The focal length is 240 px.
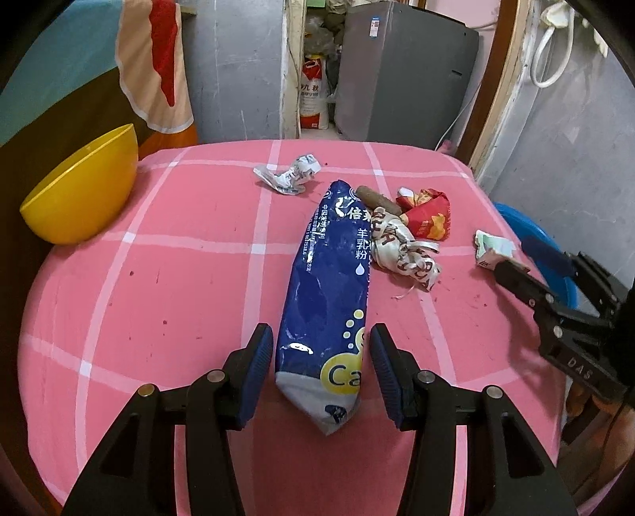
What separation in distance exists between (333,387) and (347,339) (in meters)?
0.02

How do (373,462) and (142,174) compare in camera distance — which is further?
(142,174)

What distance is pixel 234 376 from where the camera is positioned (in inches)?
3.03

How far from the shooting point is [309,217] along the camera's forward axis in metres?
0.18

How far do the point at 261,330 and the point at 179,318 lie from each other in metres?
0.06

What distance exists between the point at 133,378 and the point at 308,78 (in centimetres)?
155.1

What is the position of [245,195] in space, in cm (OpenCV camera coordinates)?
(-6.1, -5.9, 18.9)

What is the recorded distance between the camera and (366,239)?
141 mm

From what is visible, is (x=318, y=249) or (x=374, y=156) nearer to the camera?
(x=318, y=249)

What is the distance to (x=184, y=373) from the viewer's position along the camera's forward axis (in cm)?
10.2

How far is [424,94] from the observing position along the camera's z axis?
0.81 m

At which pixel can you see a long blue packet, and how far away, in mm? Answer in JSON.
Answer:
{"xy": [330, 290], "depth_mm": 126}

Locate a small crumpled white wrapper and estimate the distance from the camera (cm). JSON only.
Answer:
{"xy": [292, 177], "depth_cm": 18.8}

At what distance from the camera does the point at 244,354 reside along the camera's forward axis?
0.293 feet

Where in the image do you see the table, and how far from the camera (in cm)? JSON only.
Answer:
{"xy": [167, 278], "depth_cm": 13.3}

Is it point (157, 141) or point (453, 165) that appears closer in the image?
point (453, 165)

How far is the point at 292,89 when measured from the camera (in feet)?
1.62

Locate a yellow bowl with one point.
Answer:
(79, 195)

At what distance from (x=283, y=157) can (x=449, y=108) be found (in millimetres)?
1127

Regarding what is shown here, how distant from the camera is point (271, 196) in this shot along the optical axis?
0.19m

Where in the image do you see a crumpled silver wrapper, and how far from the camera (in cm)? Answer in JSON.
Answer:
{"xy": [401, 254], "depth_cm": 14.1}

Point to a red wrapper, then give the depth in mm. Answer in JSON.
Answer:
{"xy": [429, 216], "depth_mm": 159}

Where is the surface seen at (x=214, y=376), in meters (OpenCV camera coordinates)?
(-0.037, 0.038, 0.074)
